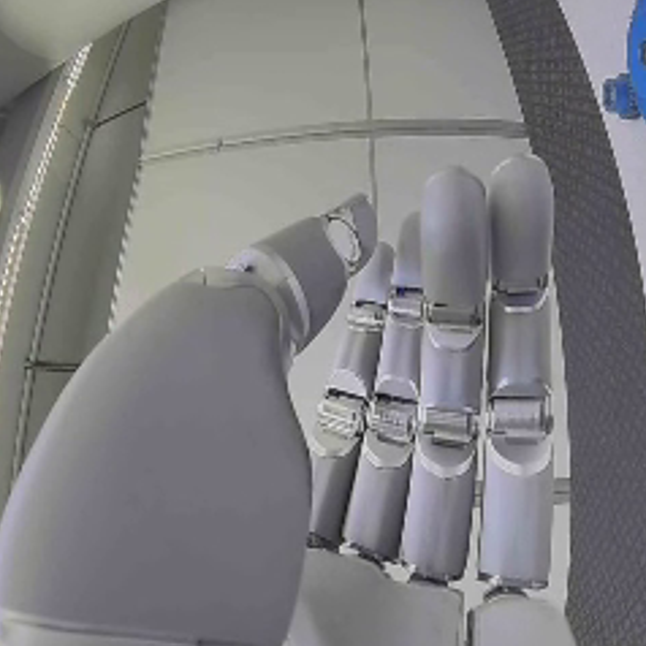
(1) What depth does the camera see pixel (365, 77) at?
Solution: Around 1234 millimeters.
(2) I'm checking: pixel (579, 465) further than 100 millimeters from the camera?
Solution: Yes.
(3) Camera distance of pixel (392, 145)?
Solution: 1178 millimeters or so.
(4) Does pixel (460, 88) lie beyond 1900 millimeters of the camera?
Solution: No.
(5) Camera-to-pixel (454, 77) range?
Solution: It's 1164 millimeters away.
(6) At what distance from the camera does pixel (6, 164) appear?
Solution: Roughly 1350 millimeters from the viewpoint.
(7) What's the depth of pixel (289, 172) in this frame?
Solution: 1242 millimeters or so.
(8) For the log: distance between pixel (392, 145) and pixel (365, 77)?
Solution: About 253 millimeters.
